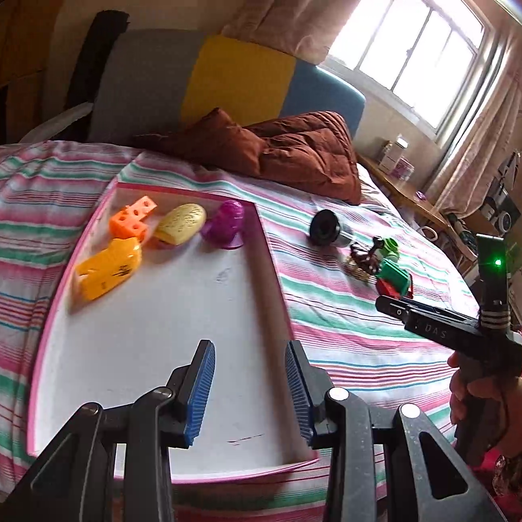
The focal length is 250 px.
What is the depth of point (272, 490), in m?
0.131
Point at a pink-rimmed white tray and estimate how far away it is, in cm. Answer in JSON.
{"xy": [115, 347], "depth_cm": 16.7}
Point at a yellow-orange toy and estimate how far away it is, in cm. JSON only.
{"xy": [115, 263], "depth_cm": 18.7}
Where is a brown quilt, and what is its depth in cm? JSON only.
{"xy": [307, 153], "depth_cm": 47.6}
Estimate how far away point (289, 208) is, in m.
0.417
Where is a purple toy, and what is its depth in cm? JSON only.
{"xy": [222, 231], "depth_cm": 27.9}
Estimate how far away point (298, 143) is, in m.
0.524
